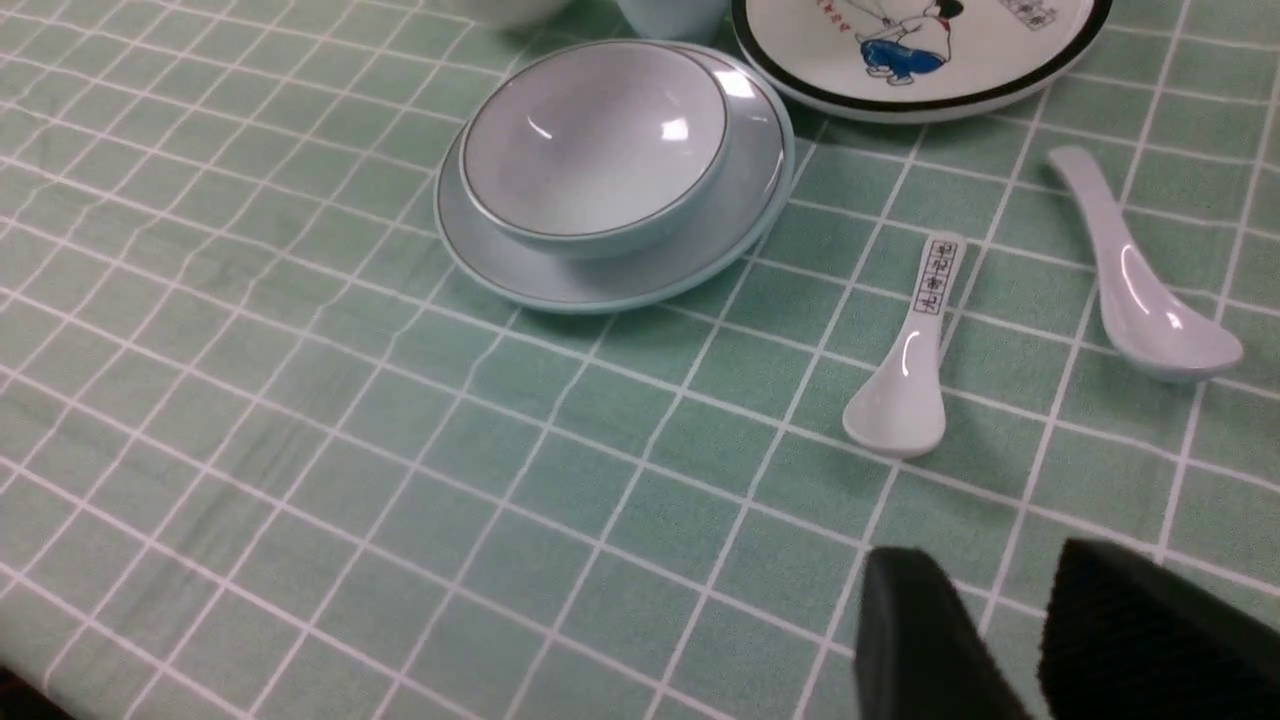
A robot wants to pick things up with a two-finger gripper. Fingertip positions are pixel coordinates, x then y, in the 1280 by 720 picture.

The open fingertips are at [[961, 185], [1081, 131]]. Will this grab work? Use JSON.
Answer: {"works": false, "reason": "misses"}

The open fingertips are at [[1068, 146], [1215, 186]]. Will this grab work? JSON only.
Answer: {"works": false, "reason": "slips"}

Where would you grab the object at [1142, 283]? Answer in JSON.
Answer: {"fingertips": [[1061, 284], [1159, 256]]}

